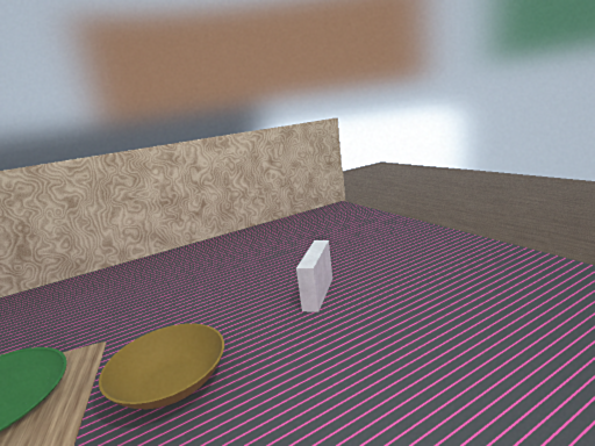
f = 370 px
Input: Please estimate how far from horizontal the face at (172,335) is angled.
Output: Approx. 57°
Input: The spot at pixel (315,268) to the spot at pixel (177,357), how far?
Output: Approx. 0.245 meters
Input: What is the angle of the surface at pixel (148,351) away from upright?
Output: Approx. 42°
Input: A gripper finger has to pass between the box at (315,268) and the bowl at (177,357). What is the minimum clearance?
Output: Approx. 0.149 meters
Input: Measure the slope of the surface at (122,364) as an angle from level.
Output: Approx. 54°
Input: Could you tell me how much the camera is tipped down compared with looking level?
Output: Approx. 18°
